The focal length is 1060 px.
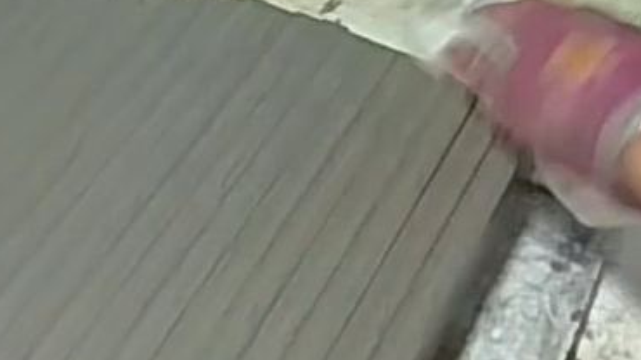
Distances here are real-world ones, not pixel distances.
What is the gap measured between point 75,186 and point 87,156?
0.018 metres

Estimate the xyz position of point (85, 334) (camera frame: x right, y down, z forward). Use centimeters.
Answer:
(-9.8, 6.5, 44.0)

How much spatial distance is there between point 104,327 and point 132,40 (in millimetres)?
170

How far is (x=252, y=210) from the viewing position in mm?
483

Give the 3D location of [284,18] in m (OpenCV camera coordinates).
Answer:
(-0.019, -0.086, 0.561)

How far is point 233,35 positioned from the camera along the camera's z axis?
1.804ft

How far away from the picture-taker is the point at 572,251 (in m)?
0.557

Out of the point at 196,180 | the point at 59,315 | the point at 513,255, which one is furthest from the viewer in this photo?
the point at 513,255

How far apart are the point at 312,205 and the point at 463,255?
69 mm

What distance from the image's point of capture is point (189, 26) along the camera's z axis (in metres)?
0.553

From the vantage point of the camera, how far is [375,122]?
0.521 metres

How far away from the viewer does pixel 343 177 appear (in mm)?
499

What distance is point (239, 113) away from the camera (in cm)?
51.7

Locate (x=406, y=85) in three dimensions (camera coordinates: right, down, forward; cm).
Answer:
(4.2, -4.7, 53.2)

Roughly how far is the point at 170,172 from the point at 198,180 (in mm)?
14

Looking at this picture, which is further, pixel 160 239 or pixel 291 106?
pixel 291 106

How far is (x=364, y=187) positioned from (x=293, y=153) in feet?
0.123

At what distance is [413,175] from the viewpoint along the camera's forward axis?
0.502 metres

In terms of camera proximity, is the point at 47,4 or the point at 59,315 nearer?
the point at 59,315

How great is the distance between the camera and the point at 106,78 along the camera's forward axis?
528 millimetres

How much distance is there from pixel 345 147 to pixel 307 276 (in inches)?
2.95

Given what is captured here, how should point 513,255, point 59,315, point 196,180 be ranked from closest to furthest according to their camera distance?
point 59,315 < point 196,180 < point 513,255

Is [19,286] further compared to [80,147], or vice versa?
[80,147]
